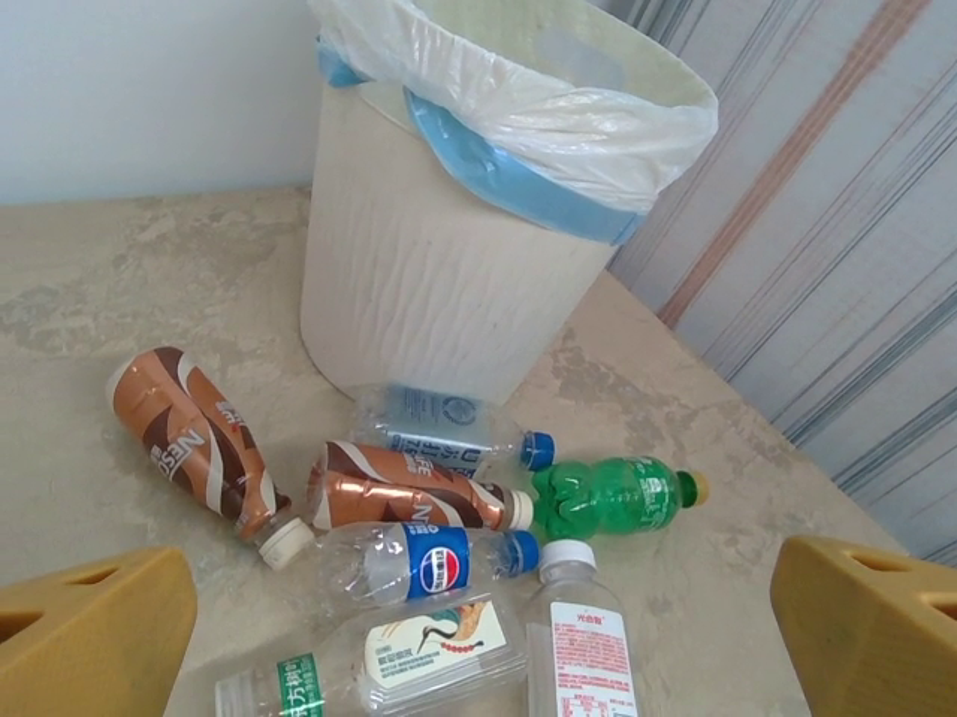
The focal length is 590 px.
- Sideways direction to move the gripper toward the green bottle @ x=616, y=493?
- right
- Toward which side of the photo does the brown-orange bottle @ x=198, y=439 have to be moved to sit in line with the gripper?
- right
